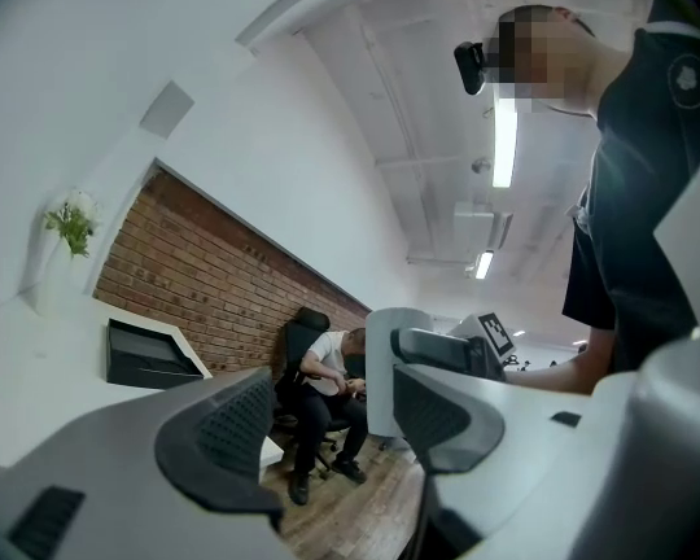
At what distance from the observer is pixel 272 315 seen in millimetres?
1417

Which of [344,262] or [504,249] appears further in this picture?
[504,249]

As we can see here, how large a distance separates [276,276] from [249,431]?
1.439 m

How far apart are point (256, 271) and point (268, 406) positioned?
131.9cm

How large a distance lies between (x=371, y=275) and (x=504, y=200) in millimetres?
2158

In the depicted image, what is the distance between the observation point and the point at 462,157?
1.767 m

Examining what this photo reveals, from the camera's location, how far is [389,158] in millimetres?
2137

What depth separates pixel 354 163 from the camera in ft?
6.055

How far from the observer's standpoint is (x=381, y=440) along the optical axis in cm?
173.6

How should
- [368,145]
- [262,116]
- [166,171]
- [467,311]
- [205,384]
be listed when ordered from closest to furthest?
[205,384] → [166,171] → [262,116] → [368,145] → [467,311]

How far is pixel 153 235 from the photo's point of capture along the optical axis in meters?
0.682

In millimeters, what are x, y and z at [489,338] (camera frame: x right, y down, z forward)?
(157, 66, 192)

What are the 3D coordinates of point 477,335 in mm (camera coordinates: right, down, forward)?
(142, 61, 195)

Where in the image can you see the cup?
(385, 368)

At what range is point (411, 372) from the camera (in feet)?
0.267

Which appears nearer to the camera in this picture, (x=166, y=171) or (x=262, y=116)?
(x=166, y=171)

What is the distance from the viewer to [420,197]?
2.594 metres

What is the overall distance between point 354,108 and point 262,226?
1.628 m
